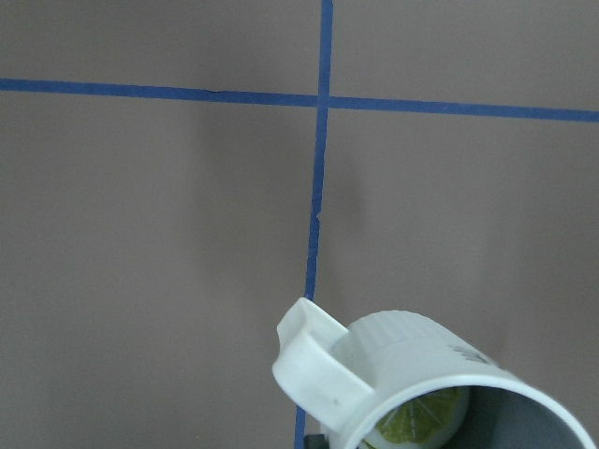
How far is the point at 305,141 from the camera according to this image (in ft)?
1.28

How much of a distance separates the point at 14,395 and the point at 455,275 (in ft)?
1.51

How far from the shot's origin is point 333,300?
0.43m

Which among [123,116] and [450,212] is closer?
[123,116]

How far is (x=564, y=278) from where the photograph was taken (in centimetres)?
42.5

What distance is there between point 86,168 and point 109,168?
0.02 metres

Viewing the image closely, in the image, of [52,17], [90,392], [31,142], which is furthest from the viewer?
[90,392]

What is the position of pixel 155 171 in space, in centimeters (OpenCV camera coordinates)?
(-13.0, -5.0, 39.4)

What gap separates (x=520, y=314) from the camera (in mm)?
433

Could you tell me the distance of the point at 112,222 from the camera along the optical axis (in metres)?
0.40

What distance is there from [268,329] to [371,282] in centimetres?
11.2

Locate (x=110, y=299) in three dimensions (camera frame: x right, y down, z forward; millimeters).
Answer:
(-183, 71, 422)

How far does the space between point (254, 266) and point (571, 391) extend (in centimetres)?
35.7

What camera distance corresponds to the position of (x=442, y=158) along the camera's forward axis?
39.6cm

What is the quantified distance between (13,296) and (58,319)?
0.05 meters

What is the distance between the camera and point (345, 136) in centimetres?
39.0

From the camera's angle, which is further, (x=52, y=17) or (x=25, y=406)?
(x=25, y=406)

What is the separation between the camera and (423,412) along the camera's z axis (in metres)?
0.20

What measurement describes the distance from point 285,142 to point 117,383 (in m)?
0.30

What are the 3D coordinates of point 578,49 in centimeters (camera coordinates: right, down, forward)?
(24.2, -15.5, 37.5)

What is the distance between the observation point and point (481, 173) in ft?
1.31

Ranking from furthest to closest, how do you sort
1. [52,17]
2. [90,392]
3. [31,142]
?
[90,392] > [31,142] > [52,17]

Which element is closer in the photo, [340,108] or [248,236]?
[340,108]
